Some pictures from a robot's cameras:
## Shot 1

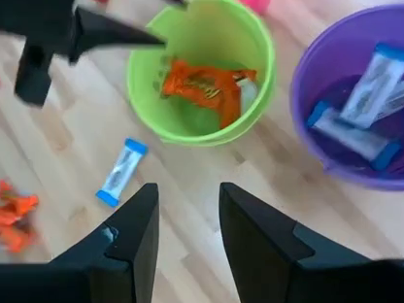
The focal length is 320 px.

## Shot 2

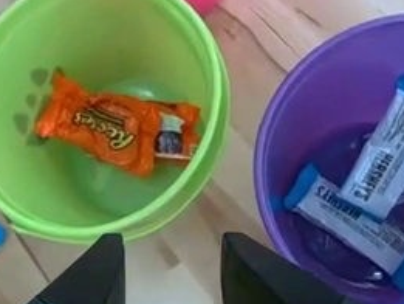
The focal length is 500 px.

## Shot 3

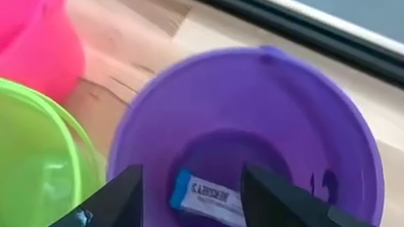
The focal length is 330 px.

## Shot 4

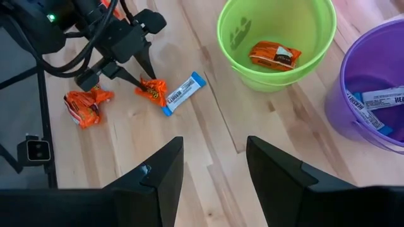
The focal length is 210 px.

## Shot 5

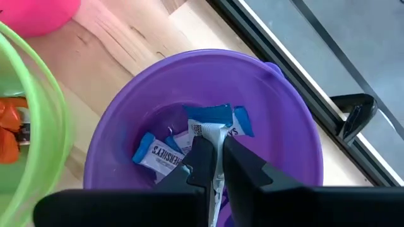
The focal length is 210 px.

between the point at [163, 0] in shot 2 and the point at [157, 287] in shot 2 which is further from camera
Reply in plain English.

The point at [157, 287] in shot 2 is further away.

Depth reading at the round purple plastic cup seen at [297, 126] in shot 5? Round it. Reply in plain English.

It's roughly 6 inches from the lens.

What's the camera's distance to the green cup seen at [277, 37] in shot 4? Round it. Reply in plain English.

It's roughly 14 inches from the lens.

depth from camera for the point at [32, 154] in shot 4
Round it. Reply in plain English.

About 15 inches.

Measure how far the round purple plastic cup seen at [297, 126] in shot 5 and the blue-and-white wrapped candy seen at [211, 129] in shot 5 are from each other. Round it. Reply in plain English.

That's roughly 3 inches.

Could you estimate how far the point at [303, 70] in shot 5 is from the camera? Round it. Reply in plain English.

Roughly 11 inches.

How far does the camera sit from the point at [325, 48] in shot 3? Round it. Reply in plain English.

The camera is 13 inches from the point at [325, 48] in shot 3.

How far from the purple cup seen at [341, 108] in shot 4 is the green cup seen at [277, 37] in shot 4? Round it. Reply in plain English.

It's about 7 inches.

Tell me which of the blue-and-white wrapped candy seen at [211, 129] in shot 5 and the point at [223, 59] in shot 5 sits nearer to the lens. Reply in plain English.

The blue-and-white wrapped candy seen at [211, 129] in shot 5.

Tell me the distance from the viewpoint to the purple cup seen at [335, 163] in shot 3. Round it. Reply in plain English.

Its depth is about 9 inches.

